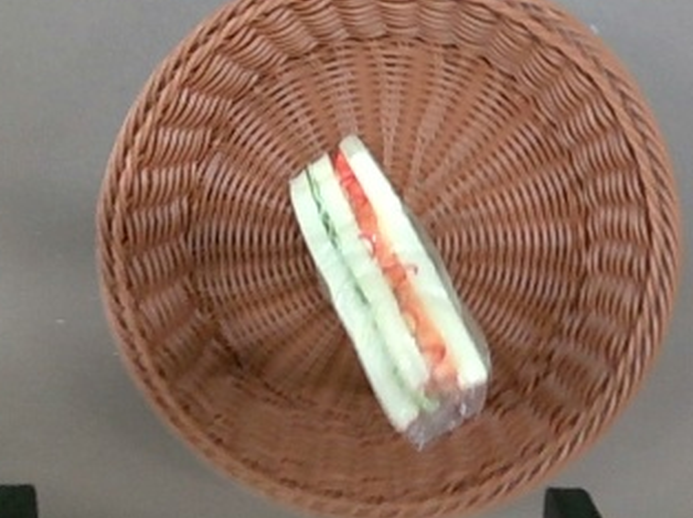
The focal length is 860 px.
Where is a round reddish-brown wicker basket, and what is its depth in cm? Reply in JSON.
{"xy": [510, 131], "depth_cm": 46.2}
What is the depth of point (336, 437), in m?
0.48
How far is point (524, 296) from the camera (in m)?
0.47
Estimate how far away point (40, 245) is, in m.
0.49
